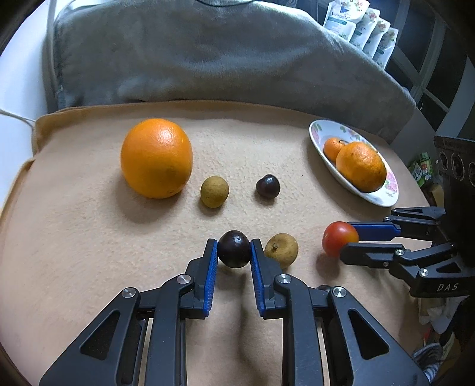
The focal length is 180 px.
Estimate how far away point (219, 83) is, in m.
0.211
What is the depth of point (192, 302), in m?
0.069
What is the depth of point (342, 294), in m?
0.062
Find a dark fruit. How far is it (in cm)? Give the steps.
Pixel: (234, 248)
Edges: (234, 230), (234, 268)
Apparent span = 268 - 230 = 38 px
Actual span ≈ 2.5 cm
Distance = focal length · actual span / apparent span = 180 · 2.5 / 38 = 11.8 cm
